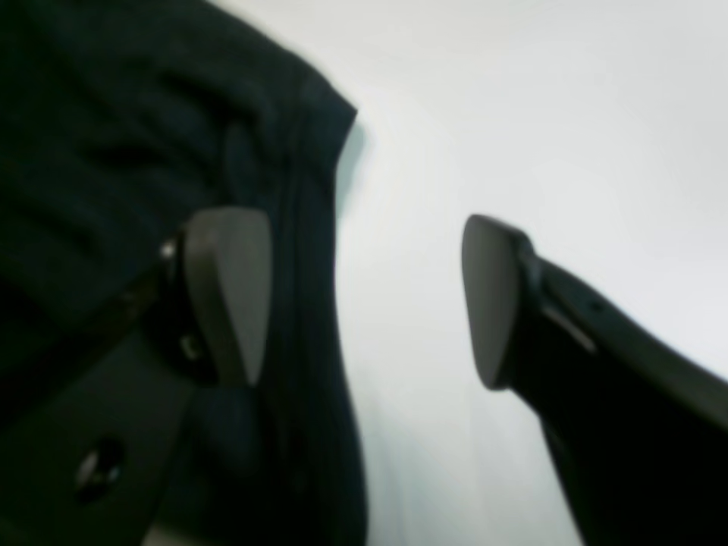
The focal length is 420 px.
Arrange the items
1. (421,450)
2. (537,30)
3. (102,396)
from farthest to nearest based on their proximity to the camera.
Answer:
1. (537,30)
2. (421,450)
3. (102,396)

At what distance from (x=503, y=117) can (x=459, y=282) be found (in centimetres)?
8.6

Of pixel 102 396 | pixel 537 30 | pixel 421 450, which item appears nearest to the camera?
pixel 102 396

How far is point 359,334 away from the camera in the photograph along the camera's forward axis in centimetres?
17.1

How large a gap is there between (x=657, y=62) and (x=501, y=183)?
10.5 cm

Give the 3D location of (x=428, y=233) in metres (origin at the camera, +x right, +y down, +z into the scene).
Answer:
(0.028, -0.017, 0.183)

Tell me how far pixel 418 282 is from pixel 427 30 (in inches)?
5.48

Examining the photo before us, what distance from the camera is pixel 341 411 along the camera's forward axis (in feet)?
0.532

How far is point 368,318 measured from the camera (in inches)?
6.81

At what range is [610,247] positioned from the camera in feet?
0.569

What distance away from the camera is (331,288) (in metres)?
0.177

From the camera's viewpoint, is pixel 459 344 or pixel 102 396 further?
pixel 459 344

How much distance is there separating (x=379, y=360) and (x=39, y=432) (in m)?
0.126

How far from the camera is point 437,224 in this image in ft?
0.602

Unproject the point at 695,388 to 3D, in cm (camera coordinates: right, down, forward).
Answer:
(4.4, 1.5, 5.4)

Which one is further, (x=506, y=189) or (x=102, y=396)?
(x=506, y=189)

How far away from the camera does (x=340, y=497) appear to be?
0.152 m

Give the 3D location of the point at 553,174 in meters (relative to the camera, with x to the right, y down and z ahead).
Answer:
(0.085, -0.044, 0.186)

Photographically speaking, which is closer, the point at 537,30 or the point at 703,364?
the point at 703,364

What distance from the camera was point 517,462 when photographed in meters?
0.151

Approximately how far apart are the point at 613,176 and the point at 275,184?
0.148 meters

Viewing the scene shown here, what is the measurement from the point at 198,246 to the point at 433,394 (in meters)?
0.115

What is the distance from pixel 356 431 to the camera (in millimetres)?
160
